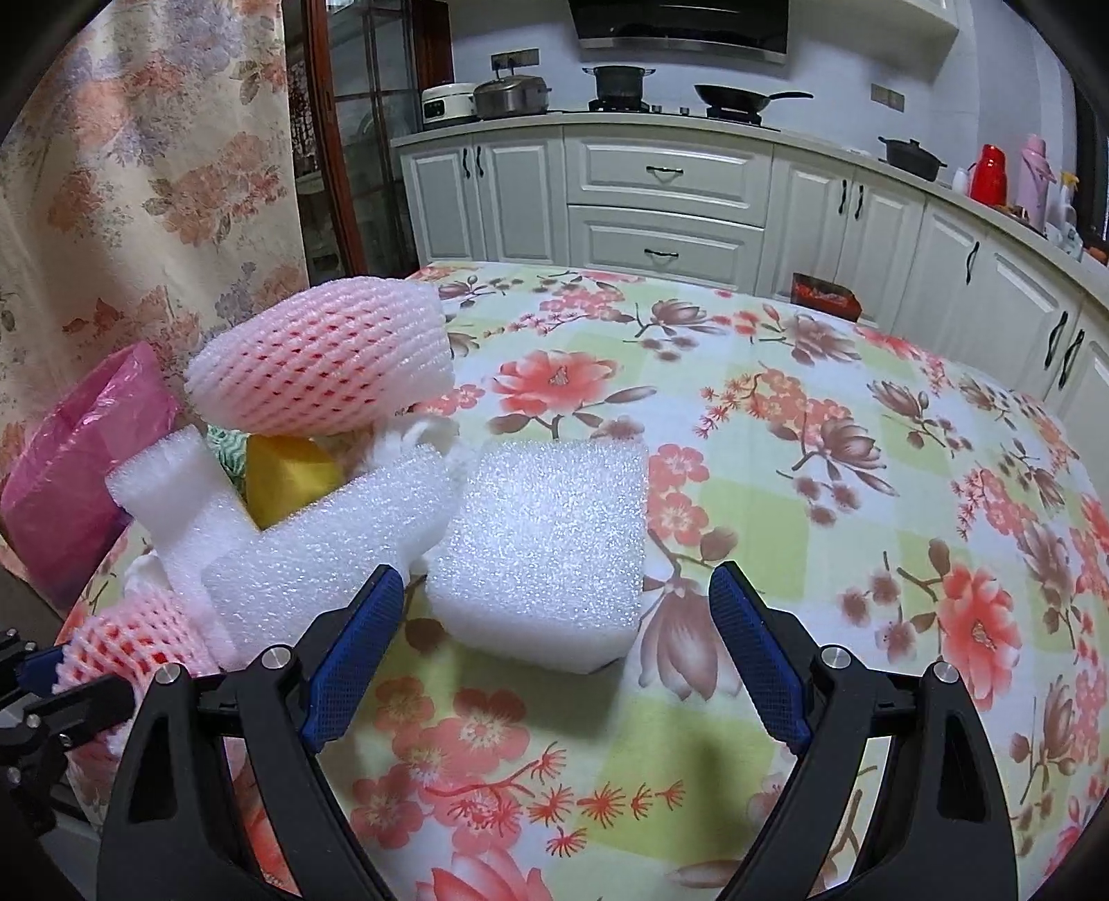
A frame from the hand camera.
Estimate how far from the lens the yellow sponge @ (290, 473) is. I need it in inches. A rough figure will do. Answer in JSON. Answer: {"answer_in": 6}
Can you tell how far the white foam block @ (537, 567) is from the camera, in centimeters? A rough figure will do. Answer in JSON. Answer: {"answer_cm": 11}
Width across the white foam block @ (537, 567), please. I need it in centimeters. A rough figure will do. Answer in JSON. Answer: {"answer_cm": 6}
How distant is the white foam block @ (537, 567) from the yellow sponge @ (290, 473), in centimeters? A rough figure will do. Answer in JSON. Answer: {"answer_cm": 11}
